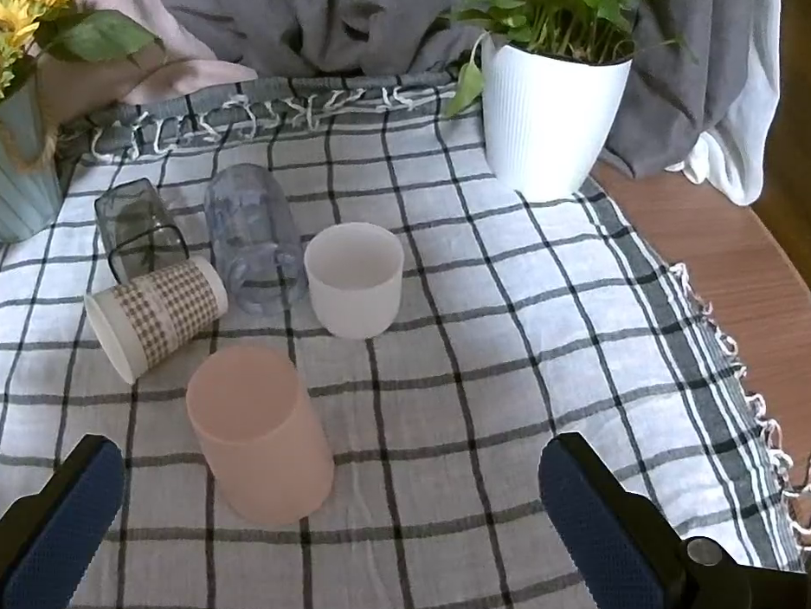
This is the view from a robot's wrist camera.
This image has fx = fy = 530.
Q: If the tan cup @ <267, 453> were pushed sideways toward the image's middle, would it go right or left?
A: right
Q: Suppose the green plant @ <570, 8> and the tan cup @ <267, 453> traded spots. Would the green plant @ <570, 8> then be nearer the camera than the tan cup @ <267, 453>?
A: yes
Q: Were the photo printed and hung upside down on a wall, which of the tan cup @ <267, 453> or the green plant @ <570, 8> would be seen nearer the ceiling?
A: the tan cup
Q: From the camera's viewpoint, on which side of the white cup @ <354, 262> is the green plant @ <570, 8> not located: left or right?
A: left
Q: In a Ken Burns effect going from the white cup @ <354, 262> to the green plant @ <570, 8>, does the view drift right or left?
A: right
